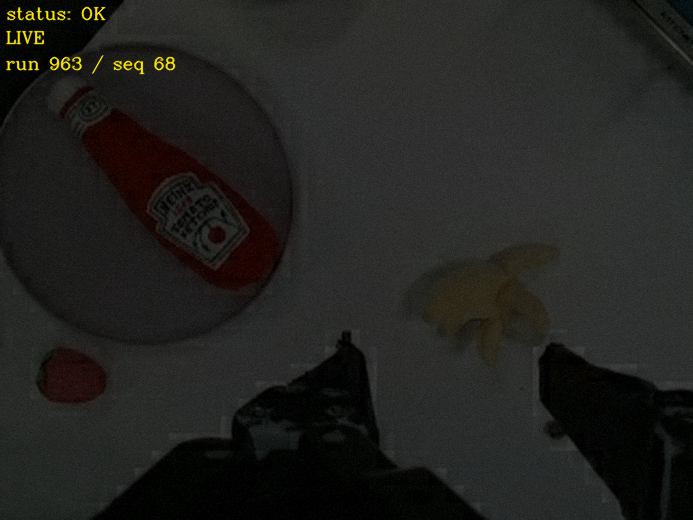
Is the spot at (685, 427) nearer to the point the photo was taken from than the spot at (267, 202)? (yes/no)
yes
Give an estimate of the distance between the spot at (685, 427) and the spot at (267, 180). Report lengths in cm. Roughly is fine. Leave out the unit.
43
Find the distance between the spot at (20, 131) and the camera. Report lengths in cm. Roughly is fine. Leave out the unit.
51
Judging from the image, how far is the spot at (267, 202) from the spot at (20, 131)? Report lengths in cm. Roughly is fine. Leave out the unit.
20
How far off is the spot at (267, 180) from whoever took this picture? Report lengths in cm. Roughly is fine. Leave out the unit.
53
